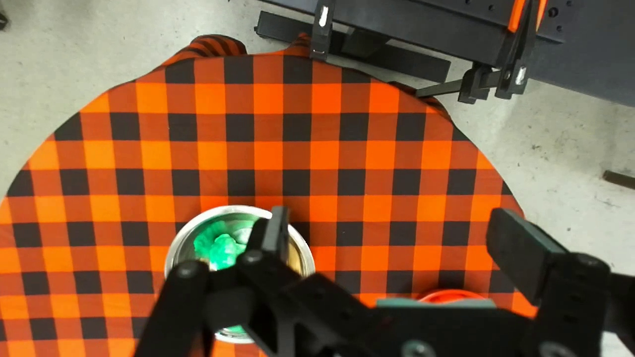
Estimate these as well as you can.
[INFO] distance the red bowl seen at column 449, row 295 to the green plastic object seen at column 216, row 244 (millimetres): 353
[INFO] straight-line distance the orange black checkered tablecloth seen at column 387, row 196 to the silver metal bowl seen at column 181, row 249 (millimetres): 301
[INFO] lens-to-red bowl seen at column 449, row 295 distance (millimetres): 547
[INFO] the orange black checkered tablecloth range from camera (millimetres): 544
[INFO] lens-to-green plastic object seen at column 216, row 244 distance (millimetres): 521
